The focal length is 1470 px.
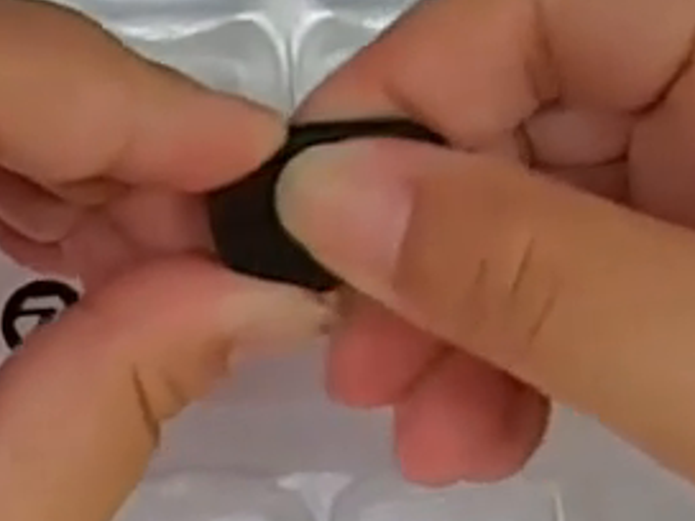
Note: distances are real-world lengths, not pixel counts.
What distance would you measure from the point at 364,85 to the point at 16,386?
0.052 m

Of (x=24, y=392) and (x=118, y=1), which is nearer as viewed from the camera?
(x=24, y=392)

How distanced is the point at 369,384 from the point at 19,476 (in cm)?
4.4

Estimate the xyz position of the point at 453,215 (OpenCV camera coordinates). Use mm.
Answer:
(11, -5, 153)

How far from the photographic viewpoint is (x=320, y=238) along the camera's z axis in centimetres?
16.2

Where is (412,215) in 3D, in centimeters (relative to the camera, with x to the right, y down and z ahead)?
(0.7, -0.5, 15.6)

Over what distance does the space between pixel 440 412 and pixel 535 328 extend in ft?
0.097

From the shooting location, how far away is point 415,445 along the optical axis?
0.579 feet

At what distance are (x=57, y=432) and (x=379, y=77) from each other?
0.054 m

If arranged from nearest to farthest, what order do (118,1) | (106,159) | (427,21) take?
(106,159) → (427,21) → (118,1)

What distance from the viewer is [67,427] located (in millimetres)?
155

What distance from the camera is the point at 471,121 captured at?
0.550ft

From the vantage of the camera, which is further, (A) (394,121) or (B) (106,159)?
(A) (394,121)

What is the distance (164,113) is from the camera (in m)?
0.151

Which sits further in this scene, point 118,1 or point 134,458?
point 118,1

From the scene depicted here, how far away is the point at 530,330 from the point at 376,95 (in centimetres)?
3.6

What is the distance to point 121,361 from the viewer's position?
15.9 centimetres

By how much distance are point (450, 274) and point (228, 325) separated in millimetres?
28

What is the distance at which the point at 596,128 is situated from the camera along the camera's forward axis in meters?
0.180

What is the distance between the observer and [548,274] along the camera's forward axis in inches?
5.85

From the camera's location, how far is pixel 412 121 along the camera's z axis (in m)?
0.169

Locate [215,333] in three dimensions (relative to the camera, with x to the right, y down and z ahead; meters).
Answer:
(-0.015, 0.008, 0.165)

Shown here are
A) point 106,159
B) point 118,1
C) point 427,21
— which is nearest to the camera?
point 106,159
